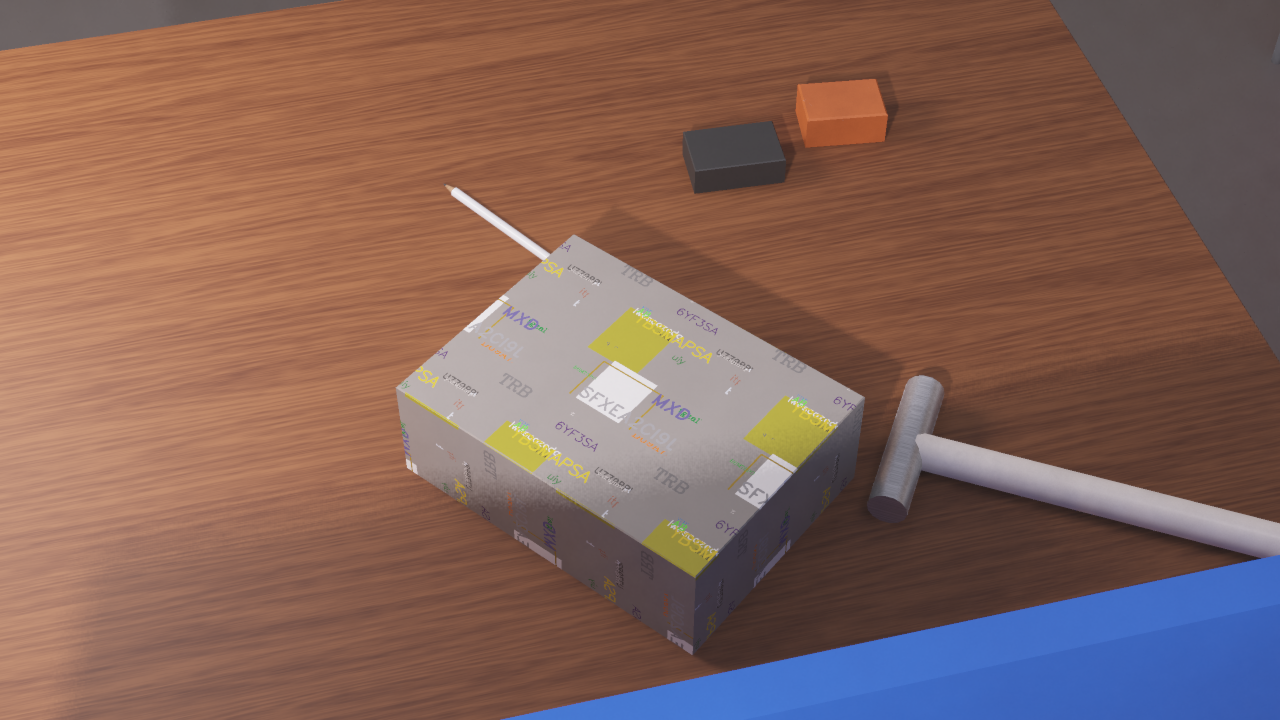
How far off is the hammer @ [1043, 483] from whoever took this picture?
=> About 1.24 metres from the camera.
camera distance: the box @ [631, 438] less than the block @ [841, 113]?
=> Yes.
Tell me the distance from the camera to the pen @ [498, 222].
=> Approximately 1.43 metres.
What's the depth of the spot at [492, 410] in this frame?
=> About 1.20 metres.
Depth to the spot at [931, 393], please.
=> Its depth is about 1.29 metres.
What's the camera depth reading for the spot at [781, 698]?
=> Around 0.66 metres.
